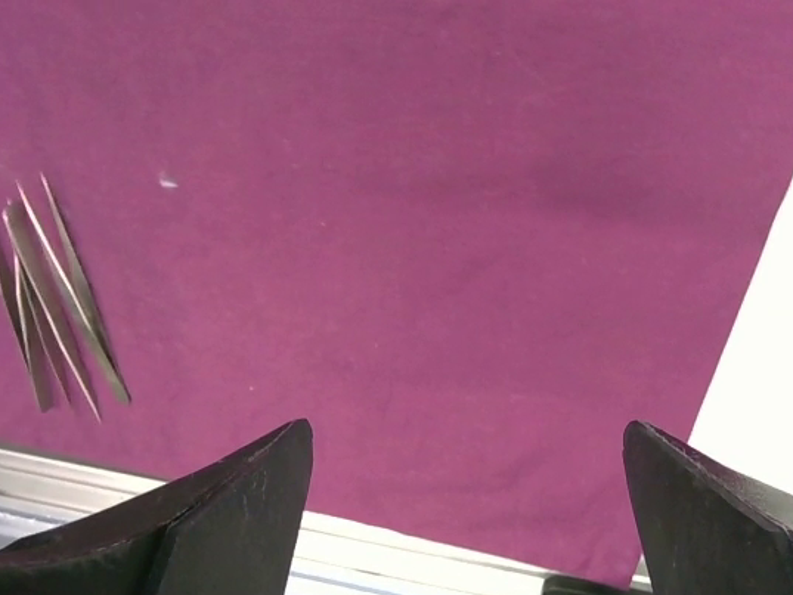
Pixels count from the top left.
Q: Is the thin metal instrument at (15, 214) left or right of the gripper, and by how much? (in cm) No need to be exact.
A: Maybe 22 centimetres left.
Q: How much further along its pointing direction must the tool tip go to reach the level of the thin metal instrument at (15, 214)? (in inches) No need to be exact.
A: About 6 inches, forward only.
